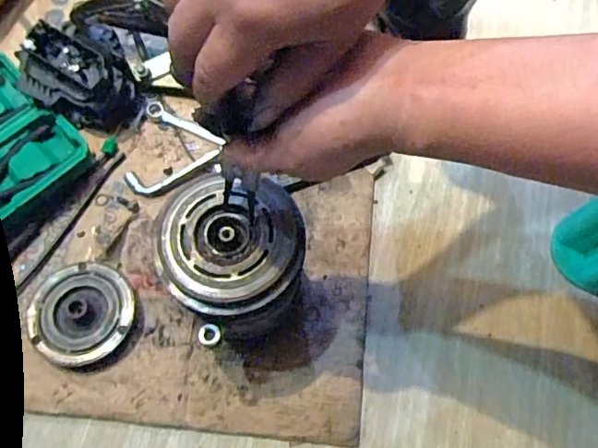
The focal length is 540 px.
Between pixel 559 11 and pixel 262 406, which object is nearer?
pixel 262 406

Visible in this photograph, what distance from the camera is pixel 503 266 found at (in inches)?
22.71

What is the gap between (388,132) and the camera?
0.899 ft

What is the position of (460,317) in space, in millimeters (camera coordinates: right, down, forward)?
(166, 97, 557)

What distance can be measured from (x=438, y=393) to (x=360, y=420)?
3.25 inches

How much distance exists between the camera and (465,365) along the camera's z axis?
0.539 m

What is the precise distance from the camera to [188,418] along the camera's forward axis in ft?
1.718

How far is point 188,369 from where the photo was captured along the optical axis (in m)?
0.540

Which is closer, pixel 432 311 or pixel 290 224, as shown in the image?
pixel 290 224

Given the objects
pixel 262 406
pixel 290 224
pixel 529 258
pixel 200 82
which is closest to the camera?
pixel 200 82

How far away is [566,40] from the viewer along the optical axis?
252 millimetres

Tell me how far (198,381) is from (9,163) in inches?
12.52

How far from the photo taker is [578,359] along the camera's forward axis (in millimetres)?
540

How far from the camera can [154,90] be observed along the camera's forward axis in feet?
2.108

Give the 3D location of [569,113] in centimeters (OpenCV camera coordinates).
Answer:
(12.1, -4.9, 24.0)

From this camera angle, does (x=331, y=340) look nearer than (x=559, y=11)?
Yes

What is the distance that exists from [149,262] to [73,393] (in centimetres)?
14.7

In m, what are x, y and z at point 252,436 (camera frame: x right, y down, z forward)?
(-0.045, 0.205, 0.519)

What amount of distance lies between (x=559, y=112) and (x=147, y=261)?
0.447 m

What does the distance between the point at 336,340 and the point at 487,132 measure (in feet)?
1.093

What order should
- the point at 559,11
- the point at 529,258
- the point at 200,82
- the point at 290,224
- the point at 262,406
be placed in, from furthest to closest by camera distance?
1. the point at 559,11
2. the point at 529,258
3. the point at 262,406
4. the point at 290,224
5. the point at 200,82

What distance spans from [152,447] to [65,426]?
88mm

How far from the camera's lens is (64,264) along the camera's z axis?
57.8 centimetres
